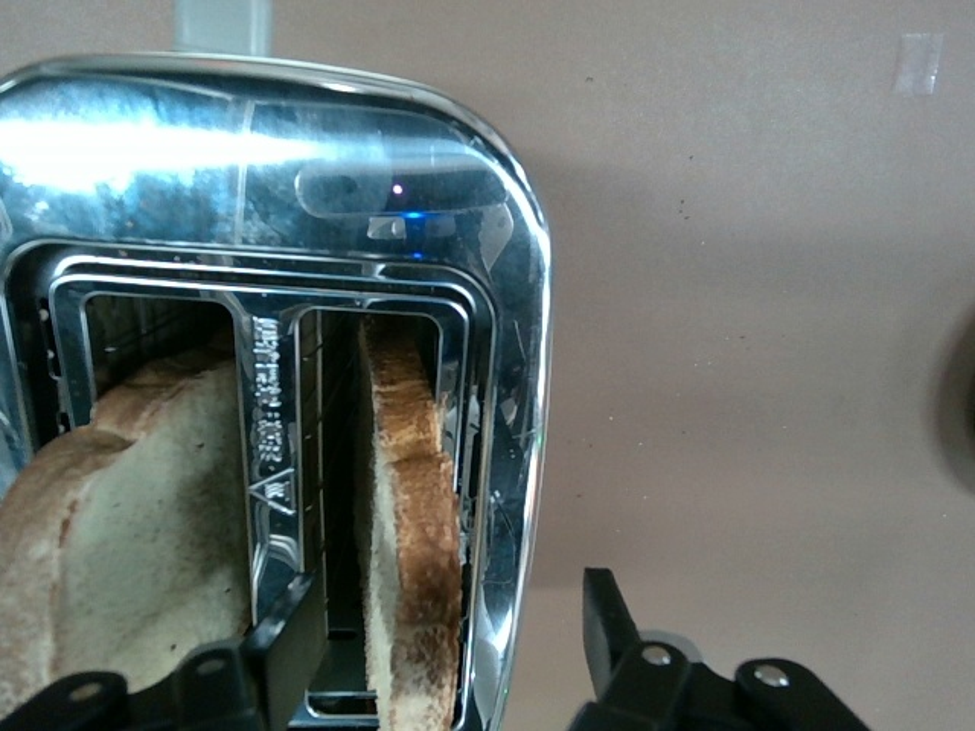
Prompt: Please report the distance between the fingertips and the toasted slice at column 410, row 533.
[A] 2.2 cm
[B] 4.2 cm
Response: B

